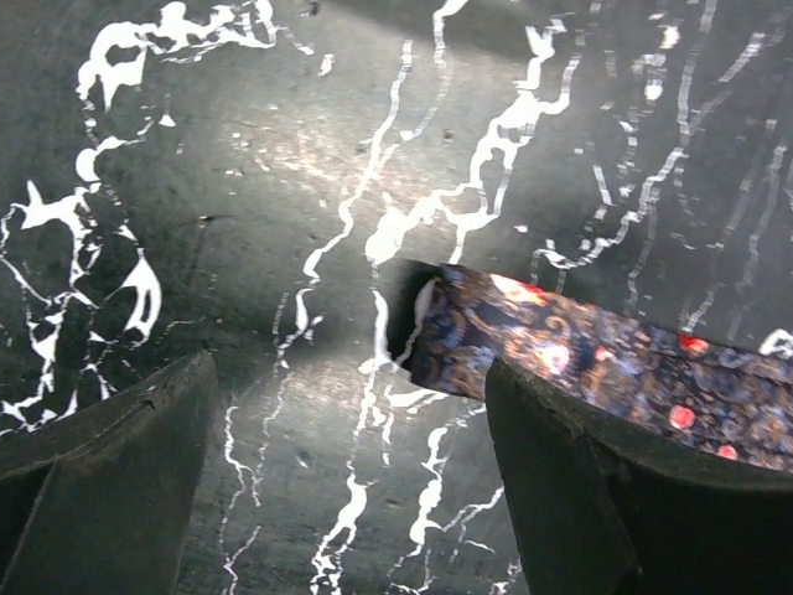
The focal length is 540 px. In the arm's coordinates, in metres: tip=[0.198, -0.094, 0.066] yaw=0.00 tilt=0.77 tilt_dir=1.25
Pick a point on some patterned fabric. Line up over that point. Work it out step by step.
Patterned fabric: at (766, 412)
Going straight down, the gripper lands at: (309, 330)
Error right in the image ≈ 0.221 m
Error up in the image ≈ -0.051 m
Image right, in the arm's axes = (cos(yaw), sin(yaw)) = (cos(0.00), sin(0.00)) = (1.000, 0.000)
Image up, in the arm's axes = (-sin(yaw), cos(yaw)) = (0.000, 1.000)
Move = error right * image right + error up * image up = 0.221 * (1.000, 0.000) + (-0.051) * (0.000, 1.000) = (0.221, -0.051) m
New position = tip + move = (0.198, -0.094) + (0.221, -0.051) = (0.419, -0.145) m
Distance to move = sqrt(0.221^2 + (-0.051)^2) = 0.227 m
Lined up to begin with (within 0.02 m)? 0.227 >= 0.02, so no
